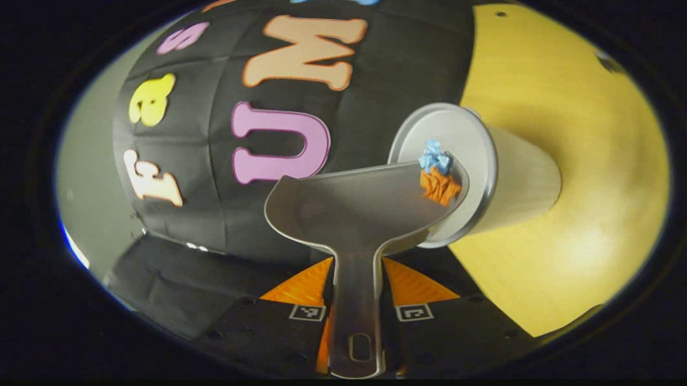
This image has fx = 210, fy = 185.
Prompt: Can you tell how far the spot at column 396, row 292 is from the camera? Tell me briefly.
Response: The depth is 3.6 inches.

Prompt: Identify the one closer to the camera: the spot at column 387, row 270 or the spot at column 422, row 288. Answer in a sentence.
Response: It looks like the spot at column 422, row 288 is nearer.

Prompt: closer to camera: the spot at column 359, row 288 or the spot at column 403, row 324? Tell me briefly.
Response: The spot at column 403, row 324 is closer.

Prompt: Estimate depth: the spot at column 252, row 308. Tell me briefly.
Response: Approximately 2.7 inches.

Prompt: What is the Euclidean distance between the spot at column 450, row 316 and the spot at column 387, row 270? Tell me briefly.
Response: Around 2.4 inches.

